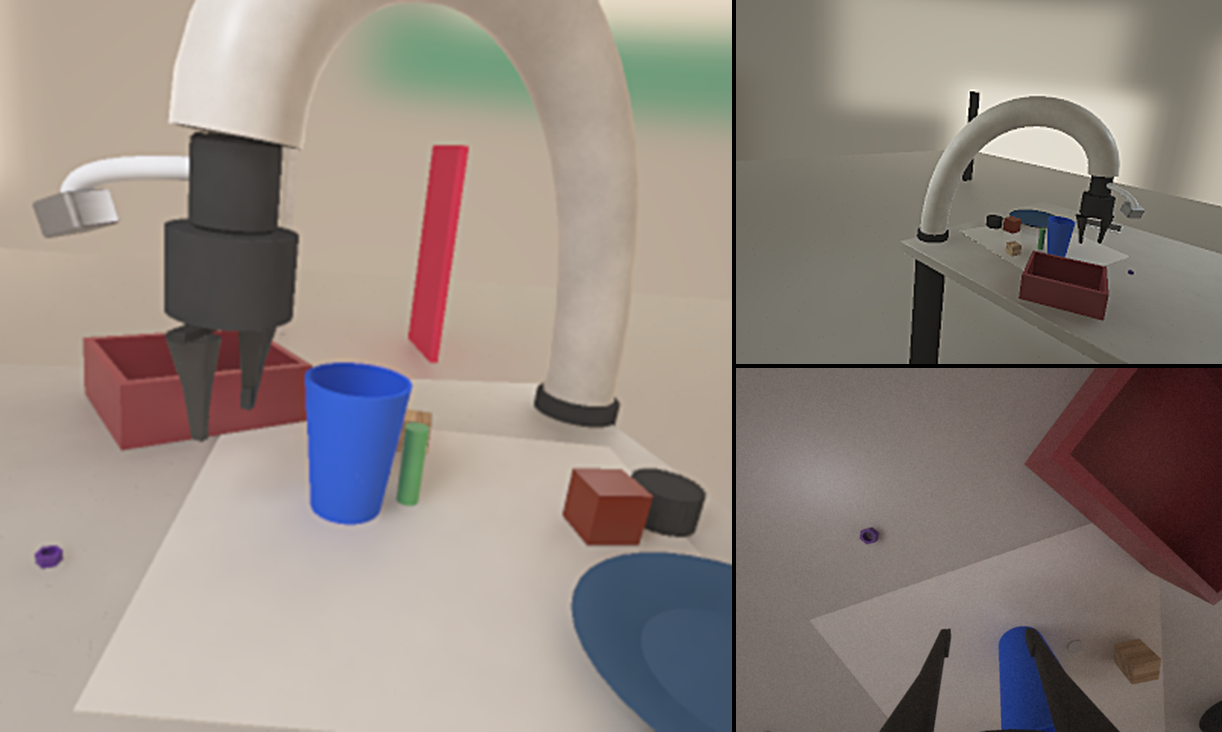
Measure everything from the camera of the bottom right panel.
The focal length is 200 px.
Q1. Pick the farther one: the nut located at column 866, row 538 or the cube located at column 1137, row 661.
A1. cube

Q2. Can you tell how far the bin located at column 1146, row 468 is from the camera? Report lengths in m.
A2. 0.165

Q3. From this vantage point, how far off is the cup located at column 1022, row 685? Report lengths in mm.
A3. 153

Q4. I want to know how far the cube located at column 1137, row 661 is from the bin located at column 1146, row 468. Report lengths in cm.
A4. 19.0

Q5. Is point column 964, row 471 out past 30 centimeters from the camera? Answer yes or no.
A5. no

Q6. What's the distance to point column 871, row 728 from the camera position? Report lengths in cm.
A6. 26.5

